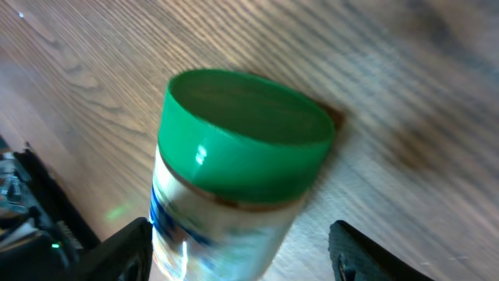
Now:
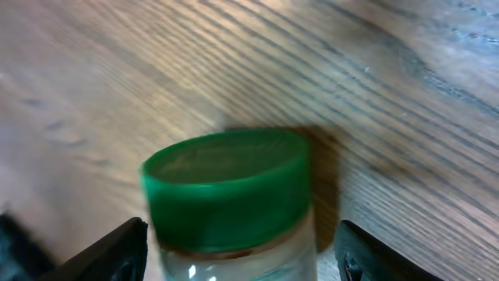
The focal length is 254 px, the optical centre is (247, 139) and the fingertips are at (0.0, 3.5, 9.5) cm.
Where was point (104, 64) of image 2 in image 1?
[124, 8]
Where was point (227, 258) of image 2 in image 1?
[215, 201]
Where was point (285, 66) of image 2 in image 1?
[301, 23]
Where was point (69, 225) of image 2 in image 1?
[82, 167]
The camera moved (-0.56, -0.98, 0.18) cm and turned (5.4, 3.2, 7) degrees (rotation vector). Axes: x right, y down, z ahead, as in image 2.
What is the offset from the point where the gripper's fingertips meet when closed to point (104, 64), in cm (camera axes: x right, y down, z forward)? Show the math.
Match in image 1: (124, 8)
Lens distortion: small
With the camera's turn undone = (124, 8) rotated by (-5.4, -3.2, -7) degrees = (98, 50)
Shift in y = 50 - 64 = -14 px
Pixels from centre = 50 - 139 = -89 px
Depth = (focal length × move down - pixels from centre × move ahead) / shift = (254 × (-0.98) - (-89) × 0.18) / (-14) = (-248.92 - (-16.02)) / (-14) = -232.9 / (-14) = 16.6 cm
Right of the camera = (x - centre x) × depth / focal length = (104 - 247) × 16.6 / 254 = -9.3 cm
Down from the camera = (y - centre y) × depth / focal length = (64 - 139) × 16.6 / 254 = -4.9 cm
From the fingertips = (right, down, depth) - fingertips = (-9.3, -4.9, 16.6) - (0.0, 3.5, 9.5) = (-9.3, -8.4, 7.1) cm
Is that point where the fingertips would close? no
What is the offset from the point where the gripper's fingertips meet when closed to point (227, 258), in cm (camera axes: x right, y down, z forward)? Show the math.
Match in image 1: (215, 201)
Lens distortion: small
With the camera's turn undone = (215, 201) rotated by (-5.4, -3.2, -7) degrees = (209, 232)
Shift in y = 232 - 258 = -26 px
Pixels from centre = 232 - 139 = 93 px
Depth = (focal length × move down - pixels from centre × move ahead) / shift = (254 × (-0.98) - 93 × 0.18) / (-26) = (-248.92 - 16.74) / (-26) = -265.66 / (-26) = 10.2 cm
Right of the camera = (x - centre x) × depth / focal length = (227 - 247) × 10.2 / 254 = -0.8 cm
Down from the camera = (y - centre y) × depth / focal length = (258 - 139) × 10.2 / 254 = 4.8 cm
From the fingertips = (right, down, depth) - fingertips = (-0.8, 4.8, 10.2) - (0.0, 3.5, 9.5) = (-0.8, 1.3, 0.7) cm
Is that point where the fingertips would close? maybe
